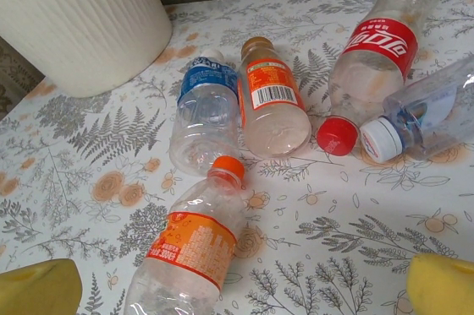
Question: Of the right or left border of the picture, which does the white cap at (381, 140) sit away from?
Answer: Left.

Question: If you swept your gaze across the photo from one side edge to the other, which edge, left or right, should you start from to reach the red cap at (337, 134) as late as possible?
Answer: Left.

